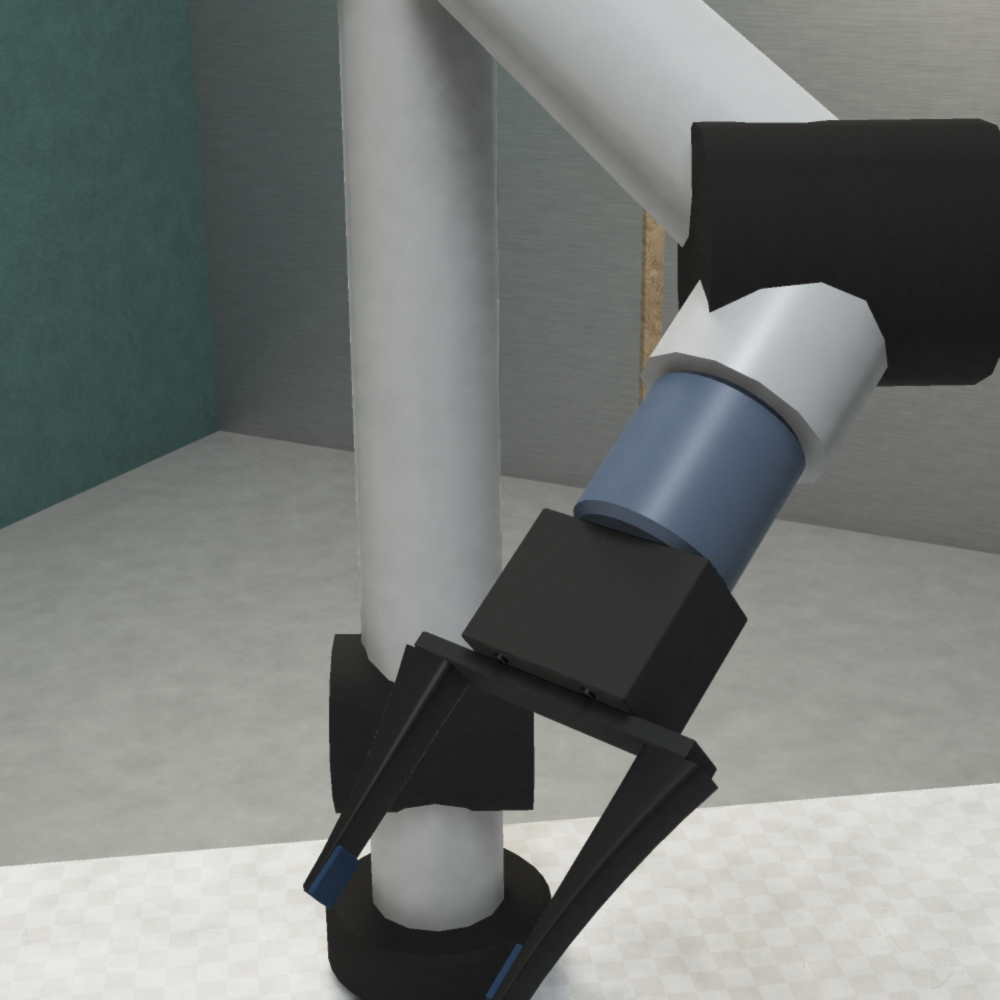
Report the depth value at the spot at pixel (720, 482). Roughly 48.7cm.
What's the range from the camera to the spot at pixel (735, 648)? Roughly 269.5cm.
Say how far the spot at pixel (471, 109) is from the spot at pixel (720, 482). Roughly 26.7cm.
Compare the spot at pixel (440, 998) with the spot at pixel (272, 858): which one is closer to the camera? The spot at pixel (440, 998).
